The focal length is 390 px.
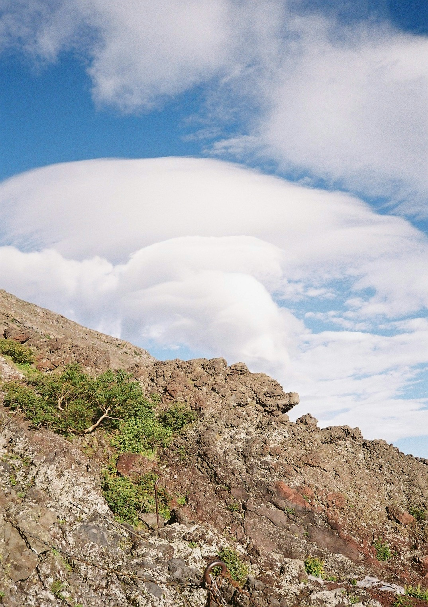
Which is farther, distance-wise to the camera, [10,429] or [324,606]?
[10,429]

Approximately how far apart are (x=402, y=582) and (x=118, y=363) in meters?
20.6

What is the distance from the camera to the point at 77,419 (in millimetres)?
20469

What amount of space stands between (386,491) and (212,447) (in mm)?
9209

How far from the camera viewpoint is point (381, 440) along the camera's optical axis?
2273cm

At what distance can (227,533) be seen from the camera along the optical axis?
57.9 ft

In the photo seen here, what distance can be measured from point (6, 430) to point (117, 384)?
691 centimetres

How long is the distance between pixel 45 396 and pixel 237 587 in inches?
515

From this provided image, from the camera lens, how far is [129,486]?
1842cm

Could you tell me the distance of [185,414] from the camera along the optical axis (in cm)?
2322

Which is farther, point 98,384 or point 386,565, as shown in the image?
point 98,384

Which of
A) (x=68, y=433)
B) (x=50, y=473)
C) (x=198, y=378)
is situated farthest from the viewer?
(x=198, y=378)

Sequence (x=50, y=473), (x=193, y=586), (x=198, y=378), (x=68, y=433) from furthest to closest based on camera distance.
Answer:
(x=198, y=378) > (x=68, y=433) > (x=50, y=473) > (x=193, y=586)

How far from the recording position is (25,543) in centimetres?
1288

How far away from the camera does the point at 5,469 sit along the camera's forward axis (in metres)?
15.9

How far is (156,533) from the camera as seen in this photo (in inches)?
637

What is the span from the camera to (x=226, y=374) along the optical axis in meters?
26.3

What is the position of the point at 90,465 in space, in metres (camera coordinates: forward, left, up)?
(18.33, 5.80, -7.59)

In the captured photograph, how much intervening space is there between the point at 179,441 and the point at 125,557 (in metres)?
7.85

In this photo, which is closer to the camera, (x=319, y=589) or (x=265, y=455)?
(x=319, y=589)

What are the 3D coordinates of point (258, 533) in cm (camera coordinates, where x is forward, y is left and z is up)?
(1772, -202, -1039)

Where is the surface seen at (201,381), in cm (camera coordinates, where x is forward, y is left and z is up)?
(2566, 79, -511)

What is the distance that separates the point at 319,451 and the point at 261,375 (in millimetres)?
6352
